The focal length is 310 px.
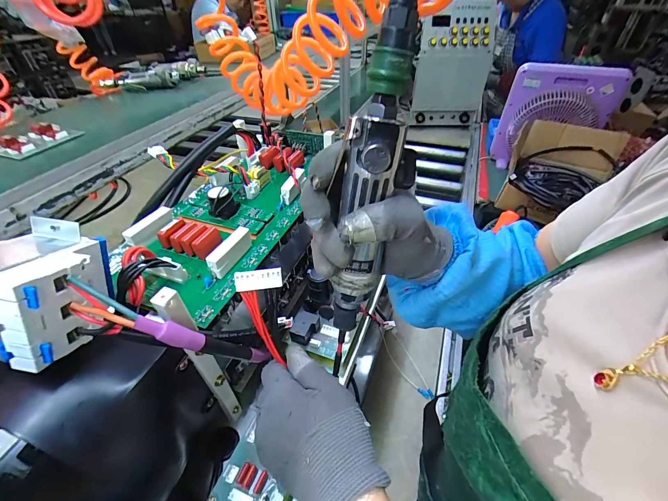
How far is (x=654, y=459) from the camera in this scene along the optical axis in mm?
139

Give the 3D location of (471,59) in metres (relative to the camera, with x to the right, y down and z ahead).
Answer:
(0.591, -0.822, 1.337)

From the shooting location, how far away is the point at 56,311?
17.3 cm

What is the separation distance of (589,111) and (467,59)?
56.7 cm

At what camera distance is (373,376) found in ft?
2.065

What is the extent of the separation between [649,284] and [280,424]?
0.791 feet

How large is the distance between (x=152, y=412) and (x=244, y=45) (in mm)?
511

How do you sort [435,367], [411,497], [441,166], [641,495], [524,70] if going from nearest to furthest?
[641,495]
[411,497]
[435,367]
[524,70]
[441,166]

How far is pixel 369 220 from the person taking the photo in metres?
0.205

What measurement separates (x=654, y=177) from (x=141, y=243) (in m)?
0.405

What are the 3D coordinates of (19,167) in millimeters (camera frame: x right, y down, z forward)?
(-494, -129, 486)

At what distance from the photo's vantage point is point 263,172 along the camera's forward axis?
0.374 meters

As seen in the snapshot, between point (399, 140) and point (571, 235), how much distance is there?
18.5cm

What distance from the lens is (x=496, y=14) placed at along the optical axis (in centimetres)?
126.0

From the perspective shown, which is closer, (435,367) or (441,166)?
(435,367)

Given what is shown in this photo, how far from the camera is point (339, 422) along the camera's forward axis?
0.216 metres

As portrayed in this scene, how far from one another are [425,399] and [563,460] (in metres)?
0.476

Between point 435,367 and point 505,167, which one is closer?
point 435,367

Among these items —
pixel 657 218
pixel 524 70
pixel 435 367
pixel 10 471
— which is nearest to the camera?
pixel 10 471

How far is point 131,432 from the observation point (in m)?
0.198

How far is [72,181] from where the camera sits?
50.4 centimetres

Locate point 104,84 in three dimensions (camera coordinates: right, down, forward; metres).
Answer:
(-0.579, -0.419, 0.783)

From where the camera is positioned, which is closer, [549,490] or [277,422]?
[549,490]
